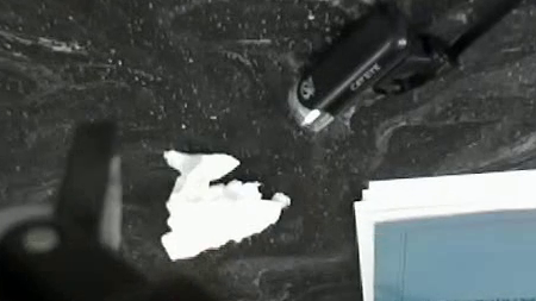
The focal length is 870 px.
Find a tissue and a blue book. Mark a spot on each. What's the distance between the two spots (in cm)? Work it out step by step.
Tissue: pixel (219, 211), depth ≈ 59.8 cm
Blue book: pixel (484, 274), depth ≈ 62.3 cm
Gap in the image plane ≈ 19.6 cm
Depth gap = 62.3 − 59.8 = 2.5 cm
Straight-line distance = √(gap in the image plane² + depth gap²) = √(19.6² + 2.5²) = 19.8 cm
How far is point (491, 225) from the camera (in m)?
0.586
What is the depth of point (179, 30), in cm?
48.7
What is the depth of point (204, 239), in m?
0.621
